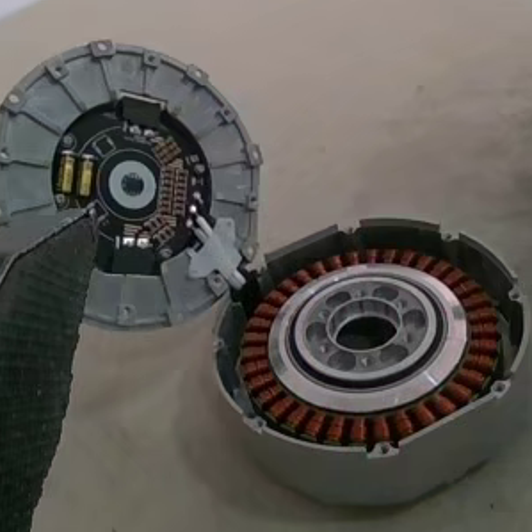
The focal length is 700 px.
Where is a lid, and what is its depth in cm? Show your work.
Position in the image: (116, 130)
Endpoints: (24, 78), (239, 286)
Size in the image = sqrt((239 - 24)^2 + (286 - 78)^2) = 299 px
Actual size ≈ 8.1 cm
Distance = focal length * actual size / size in the image = 700 * 8.1 / 299 = 19.0 cm
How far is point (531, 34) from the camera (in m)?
0.351
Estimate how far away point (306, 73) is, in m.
0.365
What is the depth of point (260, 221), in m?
0.263
